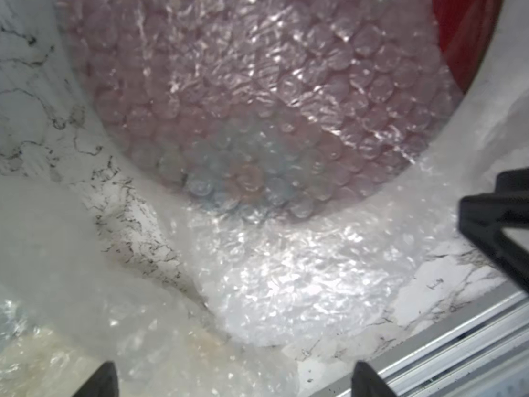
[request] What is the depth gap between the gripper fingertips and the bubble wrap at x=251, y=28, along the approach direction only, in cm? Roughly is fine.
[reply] 8 centimeters
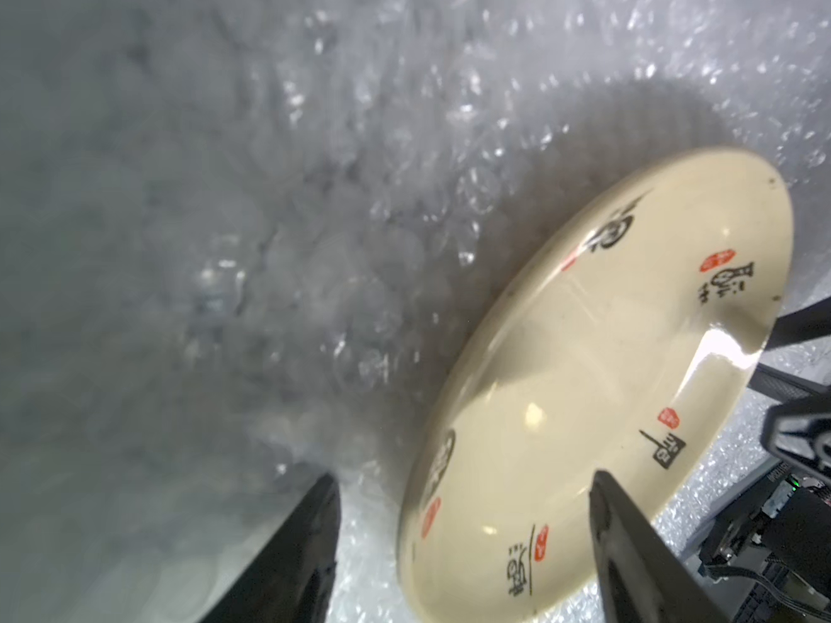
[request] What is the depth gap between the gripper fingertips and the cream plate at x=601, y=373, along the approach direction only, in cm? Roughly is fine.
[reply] 4 centimeters
